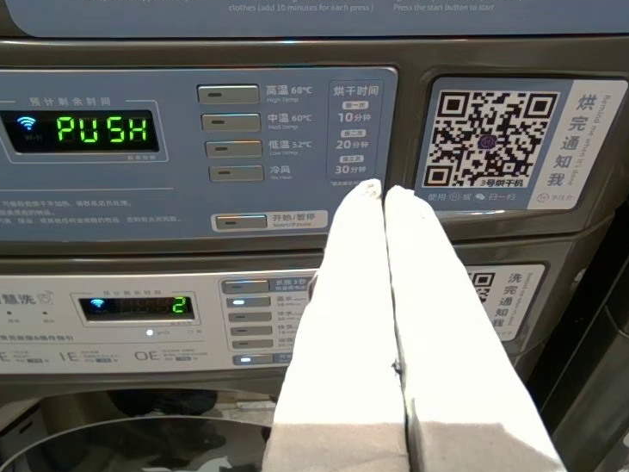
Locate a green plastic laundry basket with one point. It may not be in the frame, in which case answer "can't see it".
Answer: can't see it
Estimate how far the blue control panel reading PUSH at column 98, row 132 lies from point column 116, row 359 in the physical scene. It may not be in the frame, in which case answer "can't see it".
Answer: 19.1 cm
